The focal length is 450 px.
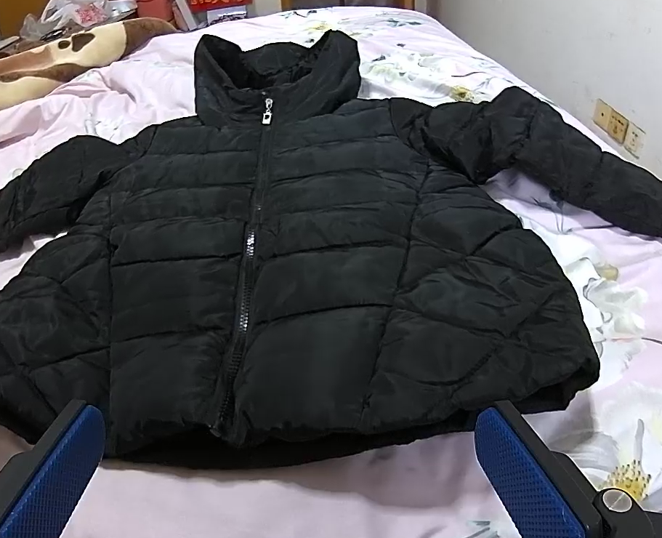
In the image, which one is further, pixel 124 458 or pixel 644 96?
pixel 644 96

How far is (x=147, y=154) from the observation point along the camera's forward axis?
0.56 meters

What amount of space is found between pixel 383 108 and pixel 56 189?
1.498 feet

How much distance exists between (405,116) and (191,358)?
0.44 metres

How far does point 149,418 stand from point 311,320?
12.7 centimetres

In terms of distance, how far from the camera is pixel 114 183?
20.07 inches

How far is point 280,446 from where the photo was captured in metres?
0.27

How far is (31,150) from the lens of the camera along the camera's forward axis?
68.3cm

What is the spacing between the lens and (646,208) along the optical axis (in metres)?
0.38

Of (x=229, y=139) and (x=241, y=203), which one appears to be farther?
(x=229, y=139)

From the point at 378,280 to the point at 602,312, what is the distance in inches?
7.53

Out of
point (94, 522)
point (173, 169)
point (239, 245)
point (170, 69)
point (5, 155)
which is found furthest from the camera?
point (170, 69)

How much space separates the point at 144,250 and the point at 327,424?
25.9 cm

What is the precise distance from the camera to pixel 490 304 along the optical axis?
28.3cm

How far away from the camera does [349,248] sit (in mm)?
376

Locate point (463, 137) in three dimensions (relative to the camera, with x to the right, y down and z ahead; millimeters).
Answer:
(152, -147, 478)

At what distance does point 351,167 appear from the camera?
1.664ft

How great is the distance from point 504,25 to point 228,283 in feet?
6.71

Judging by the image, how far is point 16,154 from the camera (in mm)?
680

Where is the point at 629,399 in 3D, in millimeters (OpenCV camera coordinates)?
(210, 87, 252)

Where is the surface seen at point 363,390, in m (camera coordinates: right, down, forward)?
(0.019, 0.069, 0.252)

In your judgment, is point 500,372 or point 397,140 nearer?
point 500,372

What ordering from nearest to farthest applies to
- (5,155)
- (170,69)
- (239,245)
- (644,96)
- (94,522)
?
(94,522), (239,245), (5,155), (170,69), (644,96)
